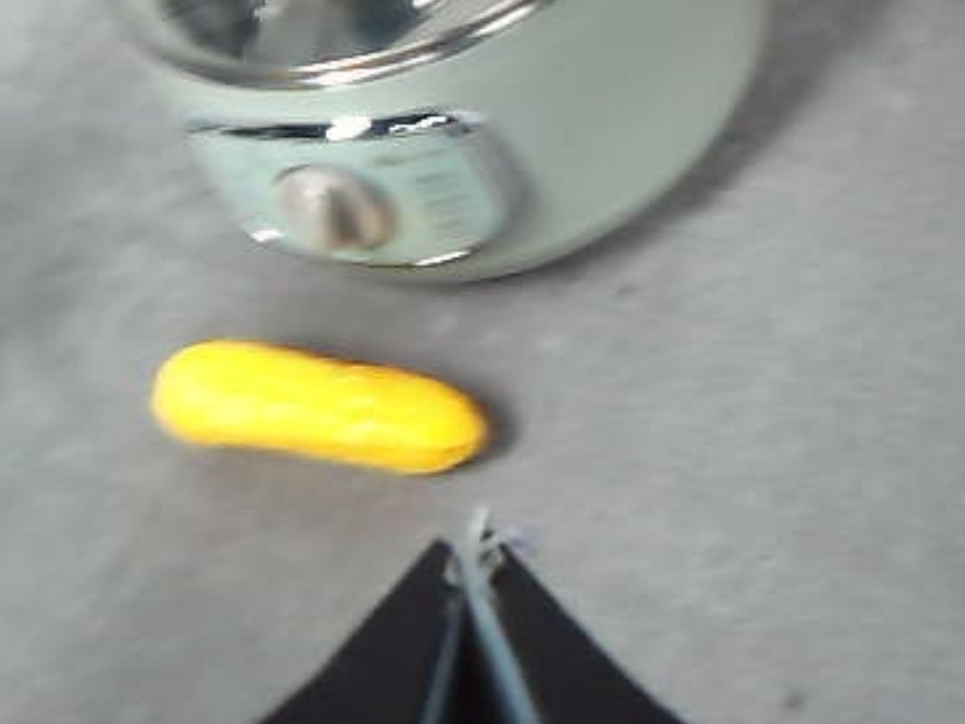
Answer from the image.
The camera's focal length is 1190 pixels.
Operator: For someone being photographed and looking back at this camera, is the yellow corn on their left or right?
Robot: right
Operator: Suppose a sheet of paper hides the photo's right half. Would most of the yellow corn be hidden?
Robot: no
